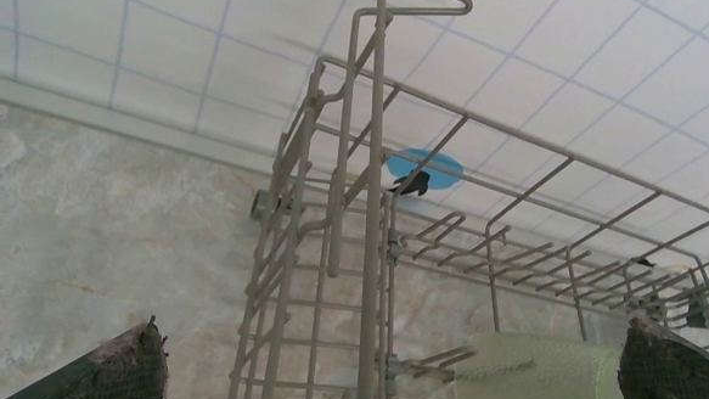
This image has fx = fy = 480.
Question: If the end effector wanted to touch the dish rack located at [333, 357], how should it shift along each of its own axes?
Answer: You'd move 46 mm left, 227 mm down and 206 mm forward.

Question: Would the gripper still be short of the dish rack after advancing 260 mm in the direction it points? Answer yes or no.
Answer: no

